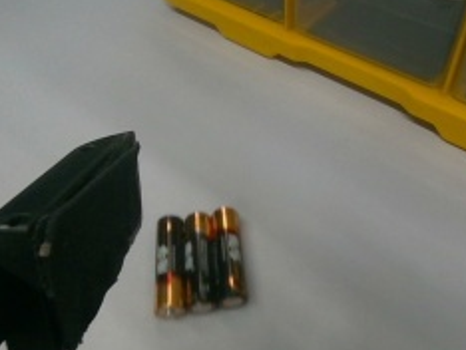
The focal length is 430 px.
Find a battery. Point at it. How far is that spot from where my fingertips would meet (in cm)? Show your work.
Where the fingertips would meet: pixel (312, 158), depth ≈ 11.2 cm
Battery: pixel (172, 227), depth ≈ 22.0 cm
Ahead = object depth − fingertip depth = 22.0 − 11.2 = 10.8 cm
Right of the fingertips ≈ -6.3 cm
Down from the fingertips ≈ 4.2 cm
Total distance = √(ahead² + right² + down²) = √(10.8² + (-6.3)² + 4.2²) = 13.2 cm
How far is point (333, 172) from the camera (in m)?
0.260
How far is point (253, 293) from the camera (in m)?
0.209
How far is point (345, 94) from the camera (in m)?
0.308
